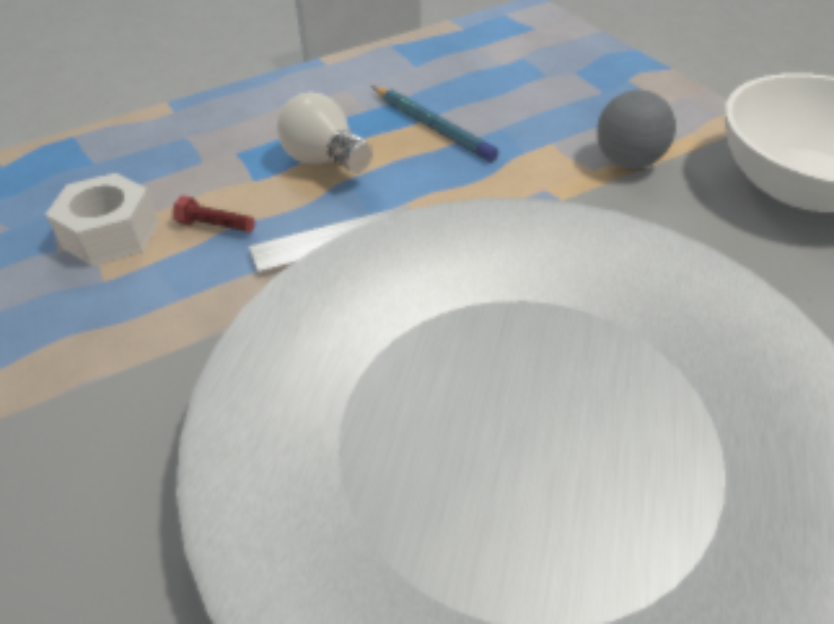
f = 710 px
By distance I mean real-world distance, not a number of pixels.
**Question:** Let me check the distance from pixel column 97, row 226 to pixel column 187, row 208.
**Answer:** 42 millimetres.

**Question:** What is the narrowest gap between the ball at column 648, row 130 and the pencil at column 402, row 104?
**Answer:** 52 millimetres.

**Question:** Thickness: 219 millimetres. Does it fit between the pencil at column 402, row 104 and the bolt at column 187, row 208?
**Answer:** Nope.

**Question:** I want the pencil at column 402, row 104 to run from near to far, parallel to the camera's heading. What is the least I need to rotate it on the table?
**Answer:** 42 deg.

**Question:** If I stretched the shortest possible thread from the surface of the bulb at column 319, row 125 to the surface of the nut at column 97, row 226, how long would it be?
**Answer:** 72 millimetres.

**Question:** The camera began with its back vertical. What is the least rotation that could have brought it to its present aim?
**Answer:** 46 deg.

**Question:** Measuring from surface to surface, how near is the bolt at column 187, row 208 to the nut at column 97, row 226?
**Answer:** 9 millimetres.

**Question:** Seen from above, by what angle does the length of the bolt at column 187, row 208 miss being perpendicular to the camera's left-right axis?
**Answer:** 70 deg.

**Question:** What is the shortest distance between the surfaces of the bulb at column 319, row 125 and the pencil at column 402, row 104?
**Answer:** 46 millimetres.

